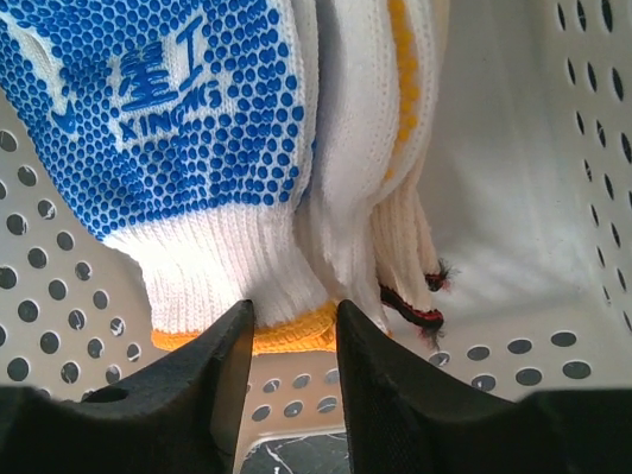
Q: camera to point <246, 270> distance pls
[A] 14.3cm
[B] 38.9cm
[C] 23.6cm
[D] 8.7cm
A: [A] 14.3cm
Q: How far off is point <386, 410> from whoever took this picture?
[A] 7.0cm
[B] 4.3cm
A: [A] 7.0cm
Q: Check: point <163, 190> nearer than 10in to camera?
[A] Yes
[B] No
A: [A] Yes
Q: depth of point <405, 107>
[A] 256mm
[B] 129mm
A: [B] 129mm
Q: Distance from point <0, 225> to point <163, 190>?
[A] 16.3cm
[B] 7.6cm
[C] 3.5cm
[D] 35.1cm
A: [B] 7.6cm
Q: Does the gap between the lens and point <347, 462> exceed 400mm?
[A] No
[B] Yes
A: [A] No
